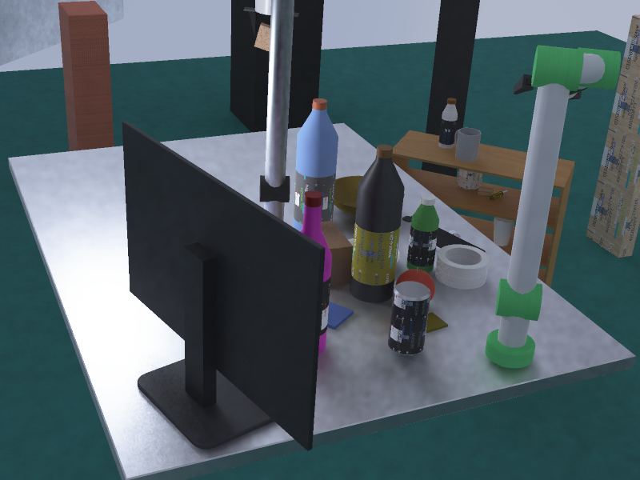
[request] What's the camera's distance to the monitor at (222, 299) (m)? Round it.
[reply] 1.4 metres
[request] Could you estimate how far the bottle at (377, 230) is from the camera (m)? Round it.
[reply] 1.7 metres
[request] Guess how far the spot at pixel (638, 338) is from the lens. I need it in m. Round it.
[reply] 3.5 metres
[request] The spot at pixel (300, 179) is how far from the camera (m)? Round it.
[reply] 2.0 metres
